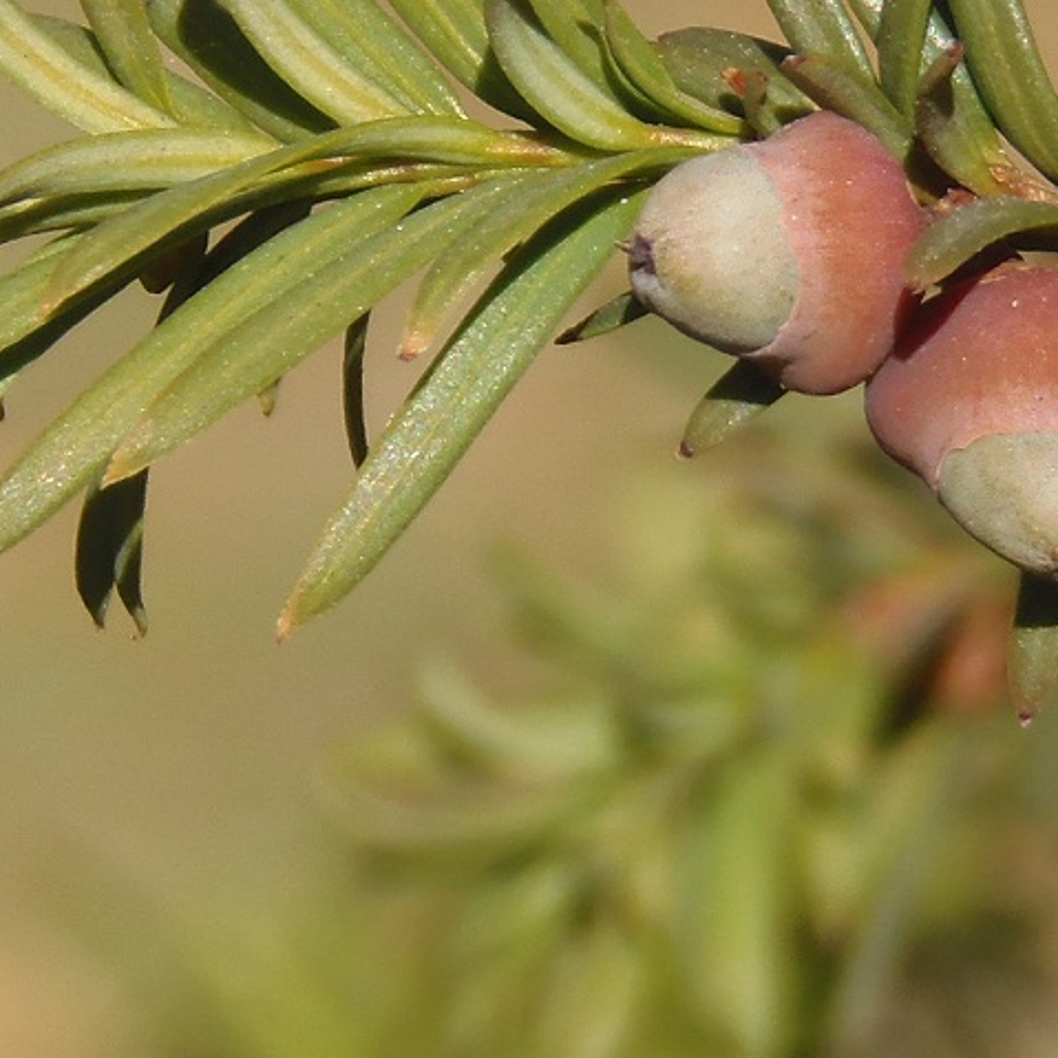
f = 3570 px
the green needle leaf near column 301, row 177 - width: 0.2 cm.
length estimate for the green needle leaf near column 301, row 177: 1.9 cm.
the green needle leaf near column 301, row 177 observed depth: 13.9 cm.
